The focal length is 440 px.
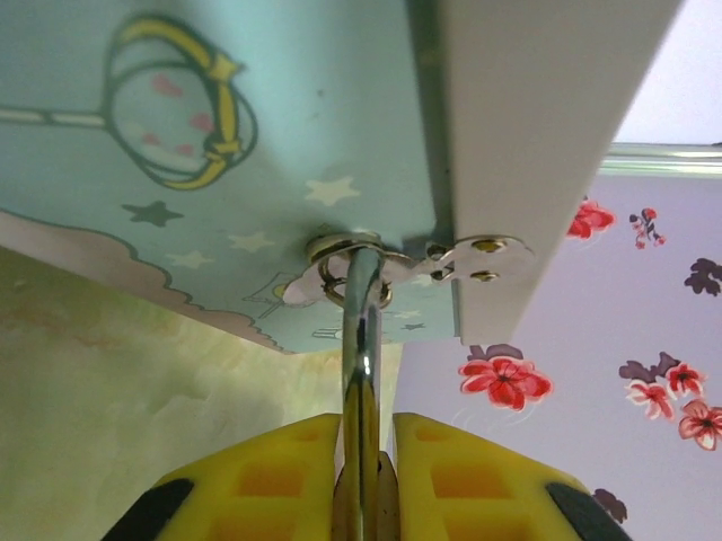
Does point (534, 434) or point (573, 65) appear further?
point (534, 434)

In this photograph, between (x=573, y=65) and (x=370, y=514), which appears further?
(x=370, y=514)

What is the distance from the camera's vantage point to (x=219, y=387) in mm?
166

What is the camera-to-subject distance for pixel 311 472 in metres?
0.067

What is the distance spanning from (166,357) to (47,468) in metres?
0.042

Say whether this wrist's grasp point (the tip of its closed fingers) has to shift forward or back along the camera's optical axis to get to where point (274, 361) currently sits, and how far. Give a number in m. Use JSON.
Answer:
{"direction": "forward", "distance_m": 0.115}

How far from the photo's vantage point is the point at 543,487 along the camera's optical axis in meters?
0.063

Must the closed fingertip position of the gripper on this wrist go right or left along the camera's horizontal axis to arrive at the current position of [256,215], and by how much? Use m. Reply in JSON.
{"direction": "left", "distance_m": 0.017}

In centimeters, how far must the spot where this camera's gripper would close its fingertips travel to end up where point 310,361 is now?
16.6

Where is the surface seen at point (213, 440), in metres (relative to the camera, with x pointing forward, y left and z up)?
(0.166, 0.055, -0.064)

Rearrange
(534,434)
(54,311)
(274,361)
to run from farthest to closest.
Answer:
1. (534,434)
2. (274,361)
3. (54,311)

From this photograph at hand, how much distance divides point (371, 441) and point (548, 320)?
2.031 ft

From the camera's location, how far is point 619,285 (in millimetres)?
625

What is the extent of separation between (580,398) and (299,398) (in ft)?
1.541

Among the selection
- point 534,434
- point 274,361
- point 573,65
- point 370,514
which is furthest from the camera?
point 534,434

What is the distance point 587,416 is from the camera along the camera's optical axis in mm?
564

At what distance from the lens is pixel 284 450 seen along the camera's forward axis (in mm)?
74

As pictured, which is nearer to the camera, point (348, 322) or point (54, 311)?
point (348, 322)

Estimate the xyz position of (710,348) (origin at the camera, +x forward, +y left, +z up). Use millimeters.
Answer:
(570, -453, -102)

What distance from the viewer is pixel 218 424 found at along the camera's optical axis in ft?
0.549

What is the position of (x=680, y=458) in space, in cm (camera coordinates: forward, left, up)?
(52.6, -38.3, -22.6)

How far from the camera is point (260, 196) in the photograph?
64 mm

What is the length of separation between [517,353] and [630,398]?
0.480 ft

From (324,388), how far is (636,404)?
0.474 m

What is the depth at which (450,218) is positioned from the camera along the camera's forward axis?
6.9 cm

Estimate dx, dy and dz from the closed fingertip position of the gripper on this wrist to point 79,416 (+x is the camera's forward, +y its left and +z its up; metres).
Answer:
(0.012, 0.070, -0.006)

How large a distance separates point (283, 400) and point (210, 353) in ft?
0.254
